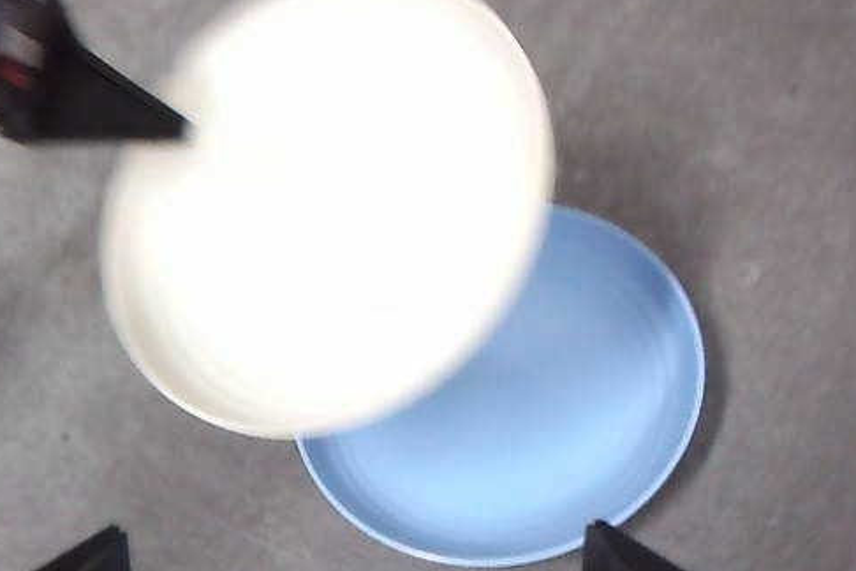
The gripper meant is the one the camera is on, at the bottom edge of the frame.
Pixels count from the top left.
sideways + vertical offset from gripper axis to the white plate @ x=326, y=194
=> 0.5 in to the left / 0.6 in up
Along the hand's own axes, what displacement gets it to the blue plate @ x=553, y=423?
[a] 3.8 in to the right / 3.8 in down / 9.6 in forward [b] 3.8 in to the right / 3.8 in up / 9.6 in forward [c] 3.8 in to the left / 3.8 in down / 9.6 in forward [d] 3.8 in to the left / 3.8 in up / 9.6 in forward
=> [a] 3.8 in to the right / 3.8 in down / 9.6 in forward
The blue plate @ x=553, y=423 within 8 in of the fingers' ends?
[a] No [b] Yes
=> [a] No
